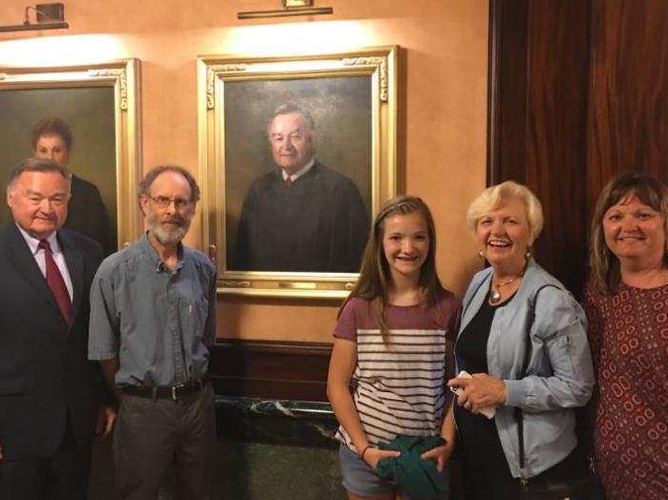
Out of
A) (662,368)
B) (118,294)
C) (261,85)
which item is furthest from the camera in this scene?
(261,85)

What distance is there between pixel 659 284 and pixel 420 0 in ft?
5.37

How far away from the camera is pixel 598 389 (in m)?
2.01

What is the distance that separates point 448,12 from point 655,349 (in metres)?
1.70

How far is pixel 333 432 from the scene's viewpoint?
279cm

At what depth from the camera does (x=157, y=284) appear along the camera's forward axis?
2.48 meters

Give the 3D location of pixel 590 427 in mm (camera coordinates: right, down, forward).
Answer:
(912, 635, 2133)

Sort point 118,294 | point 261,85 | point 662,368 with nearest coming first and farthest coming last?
point 662,368
point 118,294
point 261,85

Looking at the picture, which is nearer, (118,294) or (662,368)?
(662,368)

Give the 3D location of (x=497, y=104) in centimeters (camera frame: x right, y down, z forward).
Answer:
(70, -62, 256)

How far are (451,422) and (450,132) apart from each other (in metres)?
1.31

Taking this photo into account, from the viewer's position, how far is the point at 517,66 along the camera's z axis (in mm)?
2529

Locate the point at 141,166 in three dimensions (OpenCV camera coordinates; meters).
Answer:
(-0.98, -0.43, 3.06)

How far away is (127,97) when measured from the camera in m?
3.03

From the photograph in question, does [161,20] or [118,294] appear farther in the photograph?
[161,20]

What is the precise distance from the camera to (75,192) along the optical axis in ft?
10.3

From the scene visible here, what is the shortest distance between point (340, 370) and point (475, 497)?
0.68m

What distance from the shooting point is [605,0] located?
8.00 feet

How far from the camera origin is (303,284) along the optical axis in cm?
291

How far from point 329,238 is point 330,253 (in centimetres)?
7

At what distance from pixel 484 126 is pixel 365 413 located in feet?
4.58

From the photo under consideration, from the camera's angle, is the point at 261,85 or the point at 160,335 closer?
the point at 160,335

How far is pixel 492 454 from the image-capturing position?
206cm
